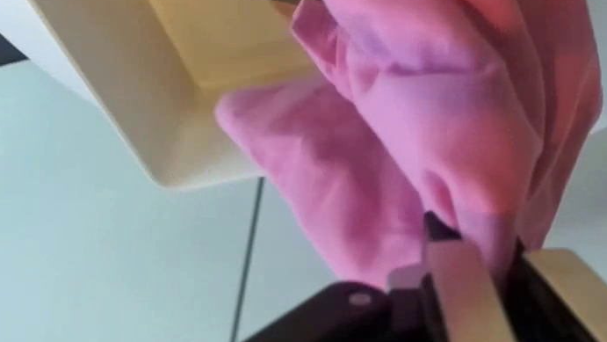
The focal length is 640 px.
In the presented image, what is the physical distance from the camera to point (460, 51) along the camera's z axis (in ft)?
0.498

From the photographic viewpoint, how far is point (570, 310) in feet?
0.379

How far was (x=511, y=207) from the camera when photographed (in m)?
0.145

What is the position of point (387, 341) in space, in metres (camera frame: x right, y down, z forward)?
(0.015, 0.031, 0.117)

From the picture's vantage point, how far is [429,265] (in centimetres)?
13.1

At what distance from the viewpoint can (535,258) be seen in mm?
137

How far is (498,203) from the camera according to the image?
14.4 centimetres

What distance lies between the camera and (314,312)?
11.3 centimetres

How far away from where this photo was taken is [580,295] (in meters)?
0.120

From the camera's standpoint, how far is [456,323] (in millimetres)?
104
